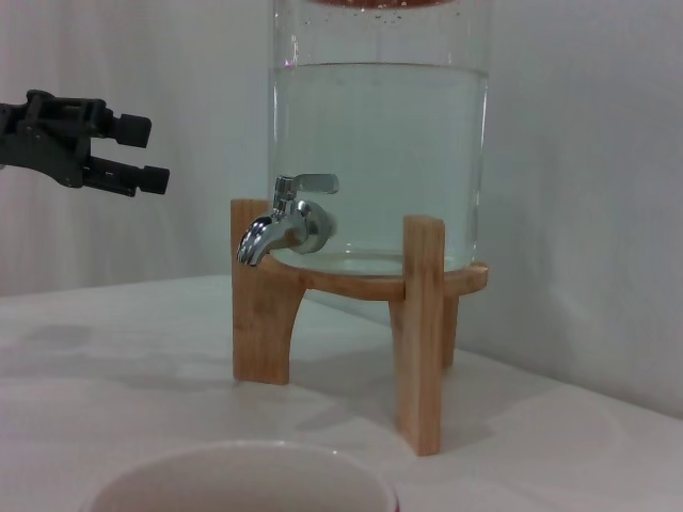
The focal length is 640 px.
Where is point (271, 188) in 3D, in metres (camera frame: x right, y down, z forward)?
(-0.053, -0.049, 0.444)

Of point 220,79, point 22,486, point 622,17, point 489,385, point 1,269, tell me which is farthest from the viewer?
point 1,269

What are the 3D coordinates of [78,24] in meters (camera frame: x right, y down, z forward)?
(-0.489, -0.426, 1.179)

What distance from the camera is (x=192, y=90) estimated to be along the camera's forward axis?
0.930 m

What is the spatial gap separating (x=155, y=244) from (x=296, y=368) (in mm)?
578

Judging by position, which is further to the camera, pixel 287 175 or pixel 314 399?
pixel 314 399

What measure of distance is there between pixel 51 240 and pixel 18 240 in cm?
22.5

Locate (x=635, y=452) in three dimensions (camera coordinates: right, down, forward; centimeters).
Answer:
(18.9, 12.8, 43.1)

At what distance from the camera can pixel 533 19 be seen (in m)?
0.535

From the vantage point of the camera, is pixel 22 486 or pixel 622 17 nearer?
pixel 22 486

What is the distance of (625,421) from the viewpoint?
480 mm

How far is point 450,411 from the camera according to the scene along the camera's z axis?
488 millimetres

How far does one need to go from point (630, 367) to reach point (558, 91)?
22.7 cm

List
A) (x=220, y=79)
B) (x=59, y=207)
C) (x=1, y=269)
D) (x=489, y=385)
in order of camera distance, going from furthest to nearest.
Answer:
(x=1, y=269) → (x=59, y=207) → (x=220, y=79) → (x=489, y=385)

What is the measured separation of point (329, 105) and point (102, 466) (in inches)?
10.27

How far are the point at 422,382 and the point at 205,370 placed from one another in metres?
0.236

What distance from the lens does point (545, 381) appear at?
1.829ft

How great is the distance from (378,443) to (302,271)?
126mm

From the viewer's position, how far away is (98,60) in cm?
114.1

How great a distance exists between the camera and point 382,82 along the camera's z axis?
1.308 feet

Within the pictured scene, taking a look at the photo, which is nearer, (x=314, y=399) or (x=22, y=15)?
(x=314, y=399)

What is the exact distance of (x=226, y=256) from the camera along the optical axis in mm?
936

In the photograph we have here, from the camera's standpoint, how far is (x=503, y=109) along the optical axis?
1.858 ft
